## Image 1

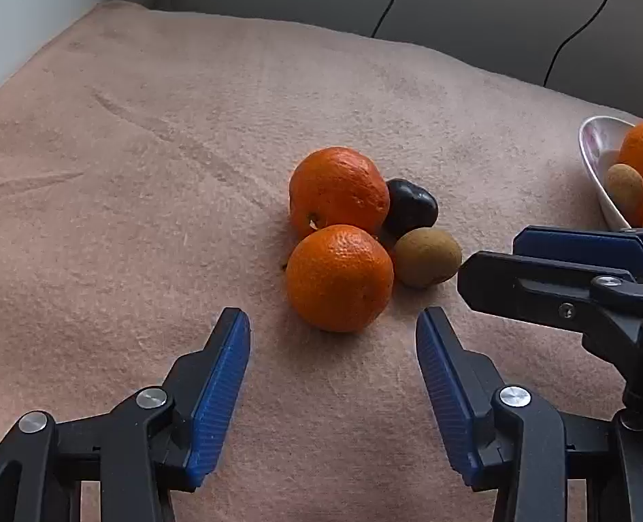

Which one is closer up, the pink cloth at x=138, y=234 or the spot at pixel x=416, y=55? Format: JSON {"answer": "pink cloth at x=138, y=234"}
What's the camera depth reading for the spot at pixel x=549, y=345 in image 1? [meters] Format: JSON {"answer_m": 0.157}
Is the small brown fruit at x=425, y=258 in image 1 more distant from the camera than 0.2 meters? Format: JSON {"answer": false}
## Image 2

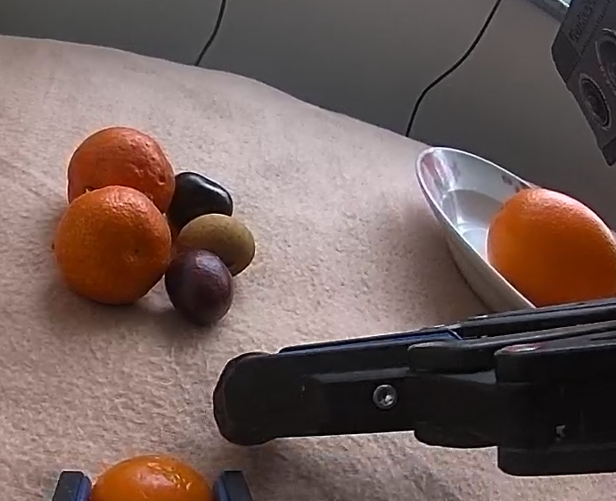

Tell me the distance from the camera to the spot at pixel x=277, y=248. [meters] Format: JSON {"answer_m": 0.230}
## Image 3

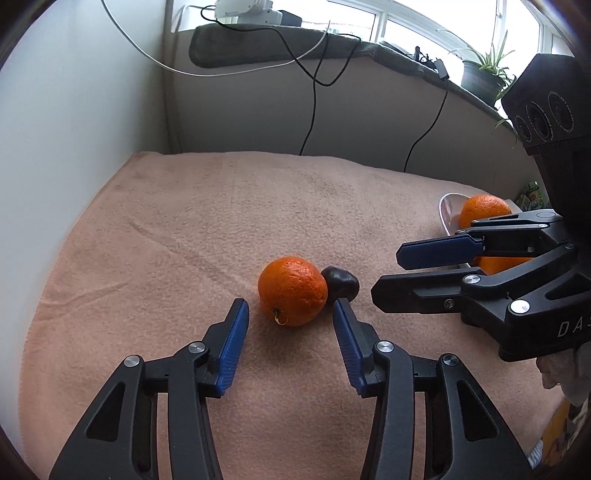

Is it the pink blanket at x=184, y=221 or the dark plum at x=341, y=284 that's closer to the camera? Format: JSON {"answer": "dark plum"}
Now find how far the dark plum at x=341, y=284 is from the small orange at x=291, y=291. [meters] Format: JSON {"answer_m": 0.039}
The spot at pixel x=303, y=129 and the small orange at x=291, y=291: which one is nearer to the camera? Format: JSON {"answer": "small orange at x=291, y=291"}
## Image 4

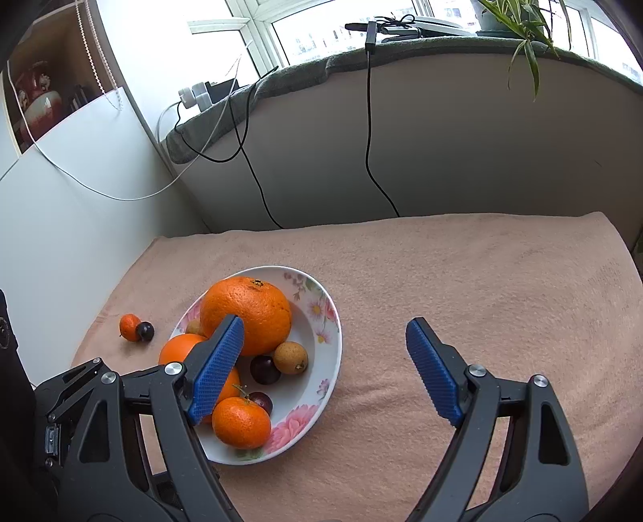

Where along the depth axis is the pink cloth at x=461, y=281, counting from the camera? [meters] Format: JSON {"answer_m": 0.182}
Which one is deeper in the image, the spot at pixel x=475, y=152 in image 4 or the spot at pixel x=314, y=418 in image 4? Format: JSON {"answer": "spot at pixel x=475, y=152 in image 4"}
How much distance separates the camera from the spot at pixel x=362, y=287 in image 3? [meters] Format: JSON {"answer_m": 0.158}
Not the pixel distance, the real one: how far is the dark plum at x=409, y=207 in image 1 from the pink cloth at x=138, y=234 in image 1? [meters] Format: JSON {"answer_m": 0.112}
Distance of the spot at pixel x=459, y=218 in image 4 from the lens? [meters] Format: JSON {"answer_m": 0.232}
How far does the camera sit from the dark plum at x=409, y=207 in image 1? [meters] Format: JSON {"answer_m": 0.172}
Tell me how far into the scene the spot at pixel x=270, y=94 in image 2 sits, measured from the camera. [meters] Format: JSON {"answer_m": 0.376}
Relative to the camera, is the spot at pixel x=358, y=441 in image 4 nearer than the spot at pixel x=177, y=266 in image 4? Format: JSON {"answer": true}
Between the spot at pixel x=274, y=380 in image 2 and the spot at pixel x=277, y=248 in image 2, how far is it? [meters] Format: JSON {"answer_m": 0.115}
